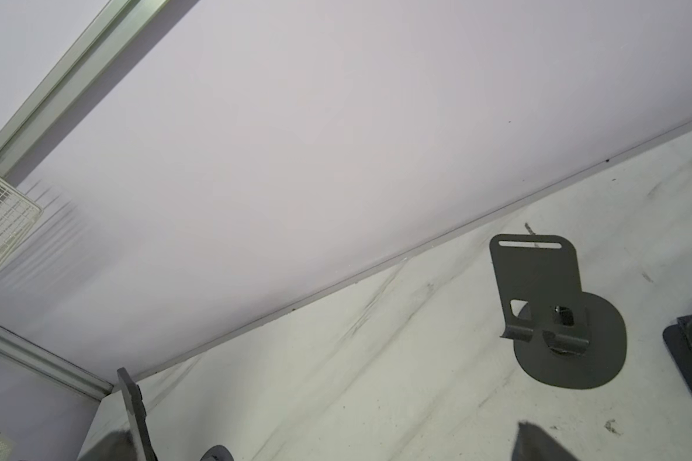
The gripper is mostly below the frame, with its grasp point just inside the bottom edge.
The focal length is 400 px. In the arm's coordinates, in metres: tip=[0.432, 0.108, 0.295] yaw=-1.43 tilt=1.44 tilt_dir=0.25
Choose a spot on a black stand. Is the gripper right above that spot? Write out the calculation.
Black stand: pixel (568, 326)
Where the gripper would land: below the picture
Error right in the picture ≈ 0.065 m
Error up in the picture ≈ 0.141 m
Picture right, in the arm's axes = (cos(yaw), sin(yaw)) = (cos(-1.43), sin(-1.43)) = (0.140, -0.990)
Picture up, in the arm's axes = (-sin(yaw), cos(yaw)) = (0.990, 0.140)
Move = error right · picture right + error up · picture up = 0.065 · (0.140, -0.990) + 0.141 · (0.990, 0.140) = (0.149, -0.045) m
Goal = tip + move = (0.432, 0.108) + (0.149, -0.045) = (0.581, 0.063) m
Distance to move = √(0.149² + (-0.045)²) = 0.156 m
Lined up (within 0.02 m)? 0.156 ≥ 0.02, so no
